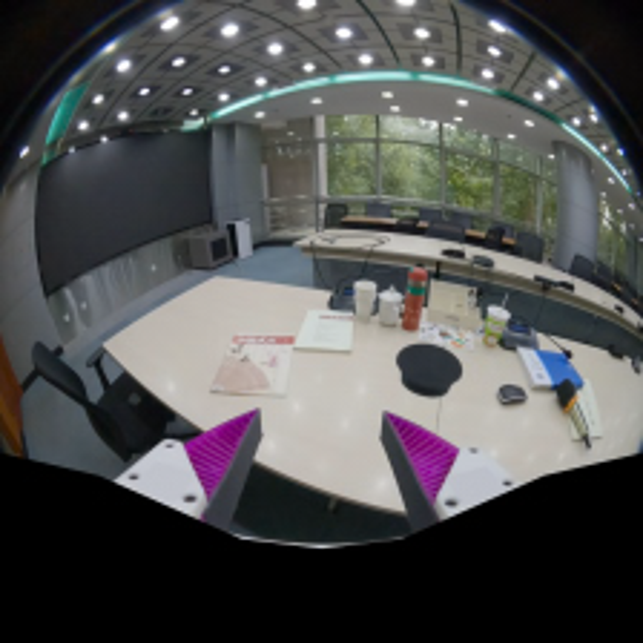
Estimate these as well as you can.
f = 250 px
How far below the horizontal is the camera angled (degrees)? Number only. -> 30
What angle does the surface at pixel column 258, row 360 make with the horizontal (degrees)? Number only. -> 1
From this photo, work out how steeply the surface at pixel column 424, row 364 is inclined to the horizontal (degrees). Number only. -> 1
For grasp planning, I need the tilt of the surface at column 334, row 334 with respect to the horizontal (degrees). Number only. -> 1
